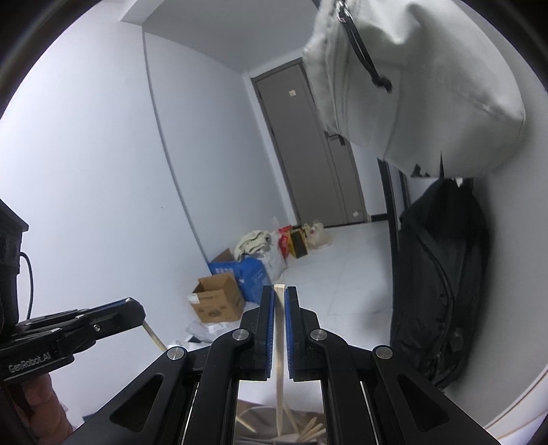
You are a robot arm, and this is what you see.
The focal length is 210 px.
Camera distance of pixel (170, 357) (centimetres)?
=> 6.1 centimetres.
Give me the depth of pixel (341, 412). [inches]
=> 1.7 inches.
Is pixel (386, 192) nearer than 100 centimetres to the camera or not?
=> Yes.
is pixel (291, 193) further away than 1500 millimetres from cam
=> Yes.
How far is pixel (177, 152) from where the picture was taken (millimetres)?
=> 1219 millimetres.
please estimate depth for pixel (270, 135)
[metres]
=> 2.260 metres.
